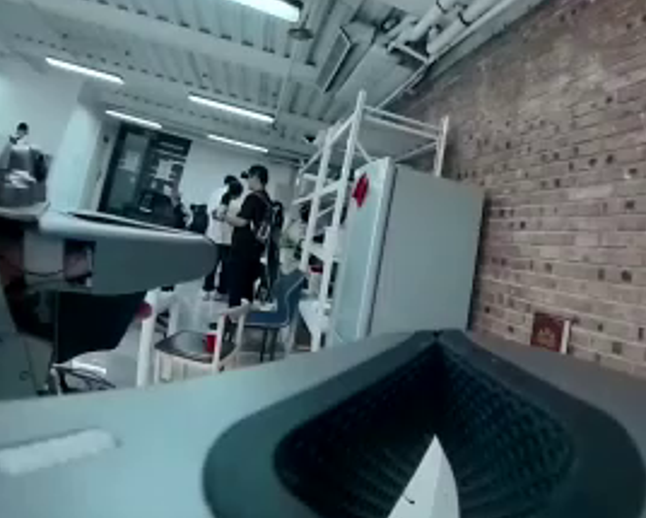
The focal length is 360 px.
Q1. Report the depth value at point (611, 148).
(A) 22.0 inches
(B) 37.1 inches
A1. B

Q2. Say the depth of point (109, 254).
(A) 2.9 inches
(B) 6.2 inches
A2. B

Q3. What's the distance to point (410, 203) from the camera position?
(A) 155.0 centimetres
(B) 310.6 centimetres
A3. A

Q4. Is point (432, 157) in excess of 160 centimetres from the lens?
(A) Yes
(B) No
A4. A

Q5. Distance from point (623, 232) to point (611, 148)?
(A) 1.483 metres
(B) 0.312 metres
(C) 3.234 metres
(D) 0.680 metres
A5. B

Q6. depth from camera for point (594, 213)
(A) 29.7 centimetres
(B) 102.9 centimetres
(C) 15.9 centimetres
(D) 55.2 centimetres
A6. B

